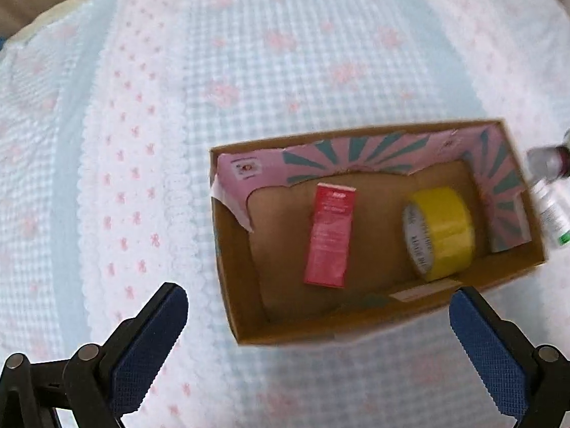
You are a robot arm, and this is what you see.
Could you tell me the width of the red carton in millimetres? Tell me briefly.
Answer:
roughly 45 mm
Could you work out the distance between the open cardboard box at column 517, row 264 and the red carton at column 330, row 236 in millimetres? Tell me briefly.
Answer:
Just about 214 mm.
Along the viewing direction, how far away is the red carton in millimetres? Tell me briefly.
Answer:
Approximately 335 mm.
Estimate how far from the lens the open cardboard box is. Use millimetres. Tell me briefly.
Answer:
289 mm.
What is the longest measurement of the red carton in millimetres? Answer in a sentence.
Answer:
It measures roughly 109 mm.
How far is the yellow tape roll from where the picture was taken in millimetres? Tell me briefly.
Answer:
Maybe 278 mm.
